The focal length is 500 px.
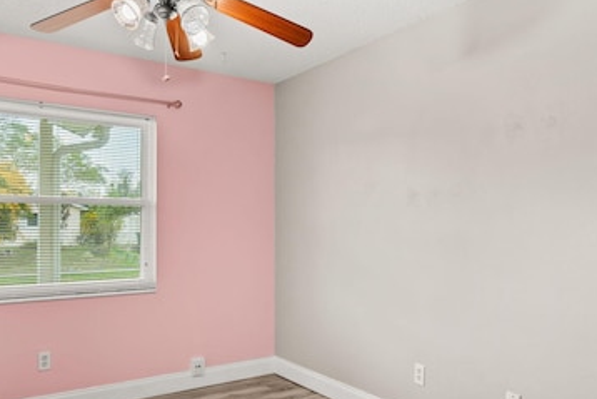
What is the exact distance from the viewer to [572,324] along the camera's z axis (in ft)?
7.42

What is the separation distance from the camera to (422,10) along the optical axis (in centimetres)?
296

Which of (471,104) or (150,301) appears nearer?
(471,104)

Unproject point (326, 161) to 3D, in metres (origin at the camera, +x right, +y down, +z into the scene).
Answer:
(0.20, -0.28, 3.79)

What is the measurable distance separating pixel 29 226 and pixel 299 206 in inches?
76.7

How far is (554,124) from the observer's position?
2.39 meters

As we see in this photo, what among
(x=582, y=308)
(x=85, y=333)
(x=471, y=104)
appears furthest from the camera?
(x=85, y=333)

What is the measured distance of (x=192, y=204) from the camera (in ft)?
12.7

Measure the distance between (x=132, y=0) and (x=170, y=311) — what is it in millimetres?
2380

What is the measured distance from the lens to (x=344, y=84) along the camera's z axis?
365cm

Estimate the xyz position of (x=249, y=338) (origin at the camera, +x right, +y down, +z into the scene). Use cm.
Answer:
(-41, 116, 409)

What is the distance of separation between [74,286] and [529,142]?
292 cm

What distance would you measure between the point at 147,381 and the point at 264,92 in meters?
2.49

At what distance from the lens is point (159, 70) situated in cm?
376

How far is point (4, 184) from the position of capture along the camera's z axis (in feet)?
10.3

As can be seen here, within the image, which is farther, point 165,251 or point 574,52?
point 165,251

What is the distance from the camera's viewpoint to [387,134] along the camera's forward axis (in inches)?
129

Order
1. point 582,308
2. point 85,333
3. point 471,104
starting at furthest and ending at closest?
point 85,333 → point 471,104 → point 582,308

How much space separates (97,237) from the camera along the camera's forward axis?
3487 mm

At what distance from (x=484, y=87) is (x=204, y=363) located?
278 cm

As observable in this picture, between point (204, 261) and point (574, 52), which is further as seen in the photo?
point (204, 261)

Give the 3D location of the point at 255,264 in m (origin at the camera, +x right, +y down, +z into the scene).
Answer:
(-0.36, 0.56, 4.19)

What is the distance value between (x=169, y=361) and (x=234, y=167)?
5.24 ft
